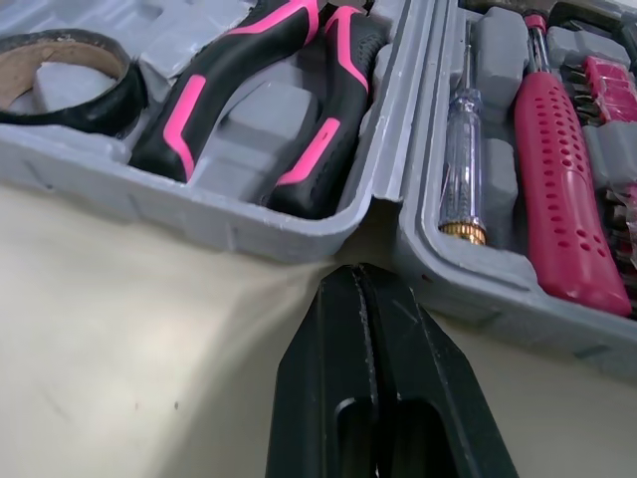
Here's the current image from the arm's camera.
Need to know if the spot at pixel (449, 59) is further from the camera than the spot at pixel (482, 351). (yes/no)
Yes.
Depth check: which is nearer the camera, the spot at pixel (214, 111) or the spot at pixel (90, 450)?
The spot at pixel (90, 450).
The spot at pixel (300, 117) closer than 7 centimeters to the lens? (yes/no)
No.
